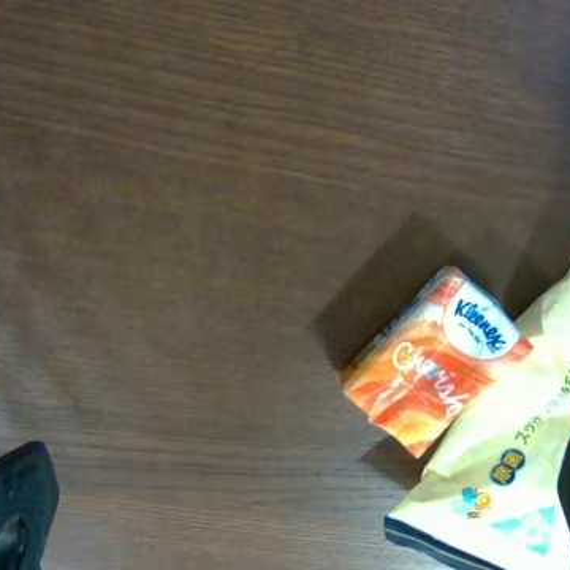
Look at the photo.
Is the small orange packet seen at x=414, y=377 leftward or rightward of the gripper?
right

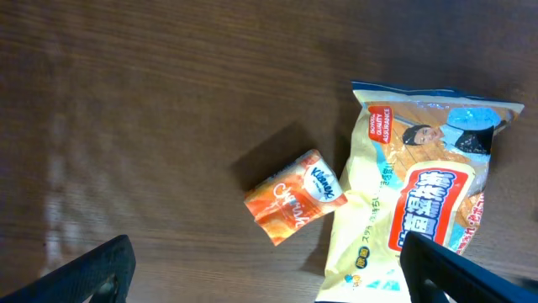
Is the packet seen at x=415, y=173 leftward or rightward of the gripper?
right

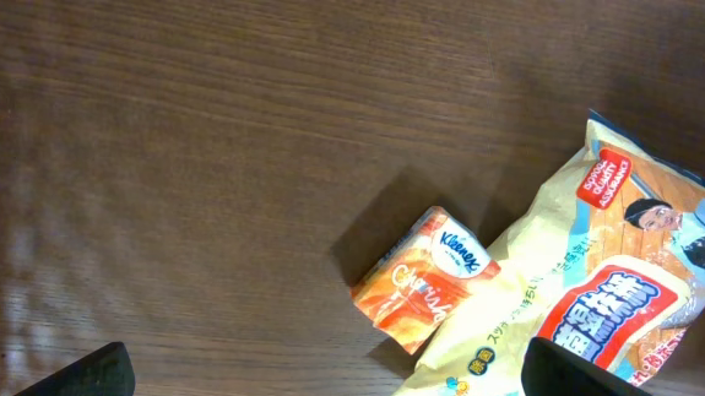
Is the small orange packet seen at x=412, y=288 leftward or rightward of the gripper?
right

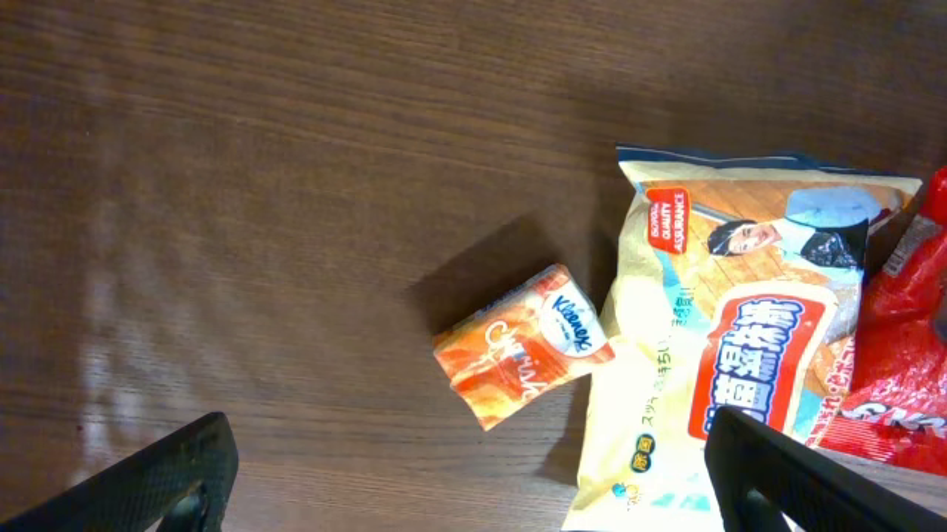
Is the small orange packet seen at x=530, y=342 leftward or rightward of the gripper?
right

